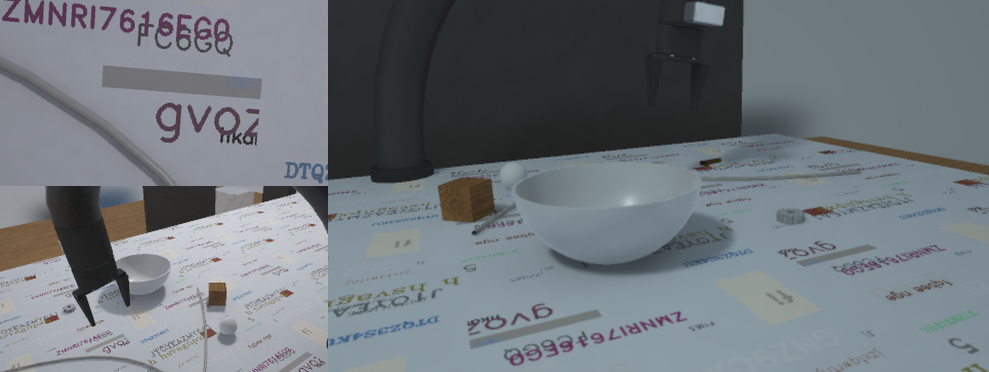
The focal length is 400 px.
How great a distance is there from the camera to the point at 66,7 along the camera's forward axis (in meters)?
0.208

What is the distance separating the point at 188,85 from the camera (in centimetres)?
21.0

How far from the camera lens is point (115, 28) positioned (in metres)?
0.209

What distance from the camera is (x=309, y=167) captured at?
0.694 feet

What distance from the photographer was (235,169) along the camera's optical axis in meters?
0.211

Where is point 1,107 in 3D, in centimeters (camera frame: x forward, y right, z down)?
(20.8, -8.1, 0.8)

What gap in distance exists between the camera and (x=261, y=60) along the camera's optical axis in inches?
8.29

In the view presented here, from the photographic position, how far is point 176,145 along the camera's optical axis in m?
0.210

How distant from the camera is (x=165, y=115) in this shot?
0.210 meters

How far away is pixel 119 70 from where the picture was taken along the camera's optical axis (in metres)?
0.209

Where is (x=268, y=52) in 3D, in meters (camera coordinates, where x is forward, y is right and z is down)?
(0.211, 0.056, -0.022)
